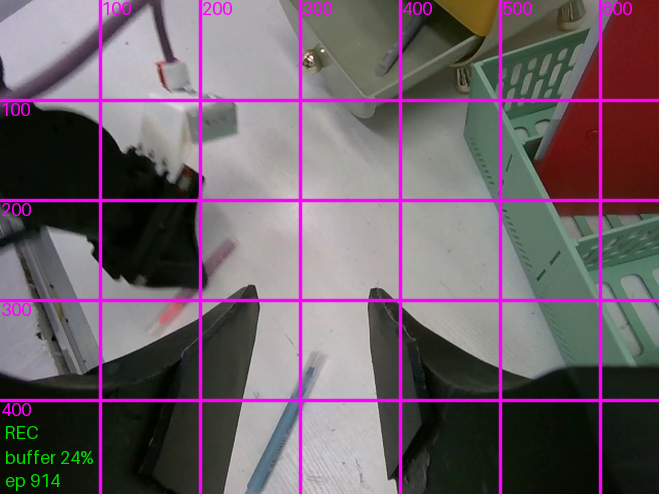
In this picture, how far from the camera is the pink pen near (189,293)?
39.0 centimetres.
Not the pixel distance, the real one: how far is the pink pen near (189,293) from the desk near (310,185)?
15.9 centimetres.
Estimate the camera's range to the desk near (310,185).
40.8 centimetres.
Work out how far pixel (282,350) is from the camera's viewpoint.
35.0 centimetres.
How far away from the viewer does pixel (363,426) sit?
31.3 centimetres.
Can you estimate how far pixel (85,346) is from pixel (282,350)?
21.0 centimetres.
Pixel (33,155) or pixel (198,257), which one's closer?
Pixel (33,155).
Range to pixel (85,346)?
40.0 centimetres.
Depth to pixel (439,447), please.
6.3 centimetres.
